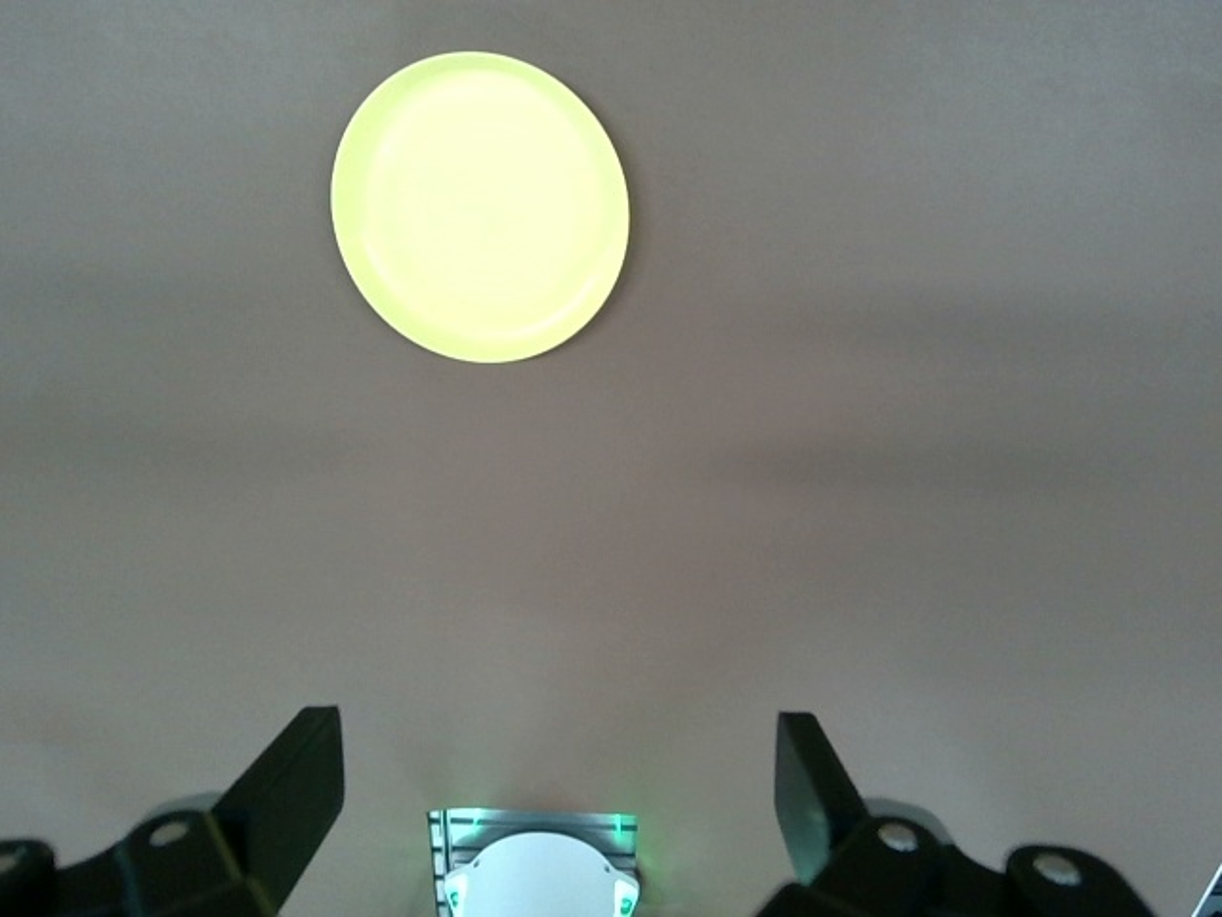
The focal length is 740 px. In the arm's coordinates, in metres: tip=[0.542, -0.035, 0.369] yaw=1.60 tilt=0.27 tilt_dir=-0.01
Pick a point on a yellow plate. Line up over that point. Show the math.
Yellow plate: pixel (482, 190)
Going straight down, the gripper lands at: (598, 346)
Gap right in the picture ≈ -0.072 m
Gap up in the picture ≈ 0.102 m
Picture right, in the arm's axes = (cos(yaw), sin(yaw)) = (cos(1.60), sin(1.60)) = (-0.029, 1.000)
Picture up, in the arm's axes = (-sin(yaw), cos(yaw)) = (-1.000, -0.029)
Move = gap right × picture right + gap up × picture up = -0.072 × (-0.029, 1.000) + 0.102 × (-1.000, -0.029) = (-0.100, -0.075) m
Target = tip + move = (0.542, -0.035) + (-0.100, -0.075) = (0.442, -0.110) m
Distance to move = √((-0.100)² + (-0.075)²) = 0.125 m
Lined up already (within 0.02 m)? 0.125 ≥ 0.02, so no
